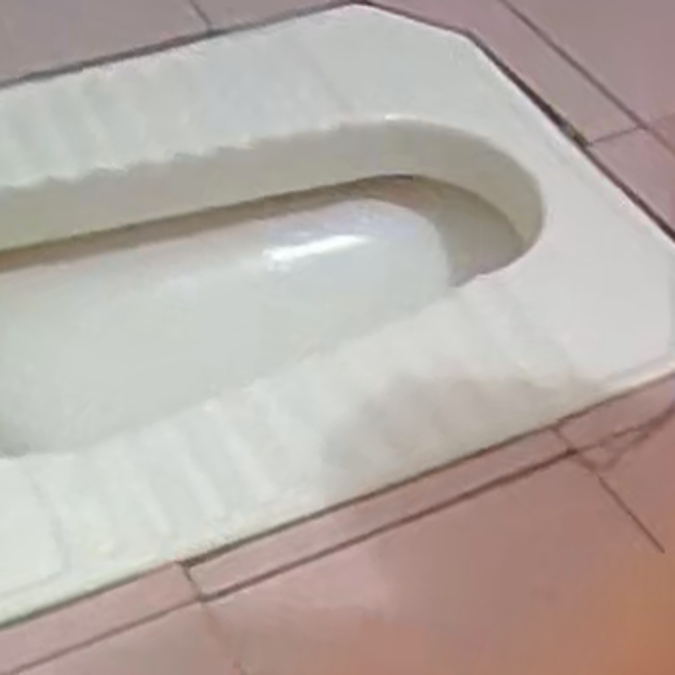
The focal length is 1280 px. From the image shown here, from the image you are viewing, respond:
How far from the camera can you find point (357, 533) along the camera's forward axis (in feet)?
1.912

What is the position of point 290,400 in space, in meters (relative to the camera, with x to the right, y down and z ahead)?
(-0.024, 0.031, 0.639)

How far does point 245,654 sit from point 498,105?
0.428 meters

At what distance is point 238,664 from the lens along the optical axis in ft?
1.711

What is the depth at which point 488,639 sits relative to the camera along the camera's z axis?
548 mm

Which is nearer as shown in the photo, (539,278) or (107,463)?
(107,463)

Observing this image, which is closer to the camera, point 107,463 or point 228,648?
point 228,648

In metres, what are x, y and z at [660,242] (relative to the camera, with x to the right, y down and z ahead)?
(0.182, -0.053, 0.744)

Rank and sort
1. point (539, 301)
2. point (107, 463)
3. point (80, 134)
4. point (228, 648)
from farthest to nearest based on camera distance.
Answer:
point (80, 134), point (539, 301), point (107, 463), point (228, 648)

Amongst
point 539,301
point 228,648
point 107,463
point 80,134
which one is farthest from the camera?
point 80,134

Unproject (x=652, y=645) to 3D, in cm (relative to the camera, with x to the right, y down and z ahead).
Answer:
(13.5, 13.2, 54.9)

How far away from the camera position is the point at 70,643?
1.735 feet

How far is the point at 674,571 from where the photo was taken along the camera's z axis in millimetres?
581

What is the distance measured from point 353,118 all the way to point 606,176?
15.7 cm

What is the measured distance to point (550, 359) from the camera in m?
0.673

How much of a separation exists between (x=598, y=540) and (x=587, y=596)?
33mm

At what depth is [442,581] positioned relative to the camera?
22.36 inches

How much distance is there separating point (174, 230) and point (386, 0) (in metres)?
0.229

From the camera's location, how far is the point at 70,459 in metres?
0.604

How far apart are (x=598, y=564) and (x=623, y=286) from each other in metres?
0.184

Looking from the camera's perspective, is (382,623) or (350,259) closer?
(382,623)

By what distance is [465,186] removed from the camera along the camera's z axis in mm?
827

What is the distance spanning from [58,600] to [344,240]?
1.133 ft
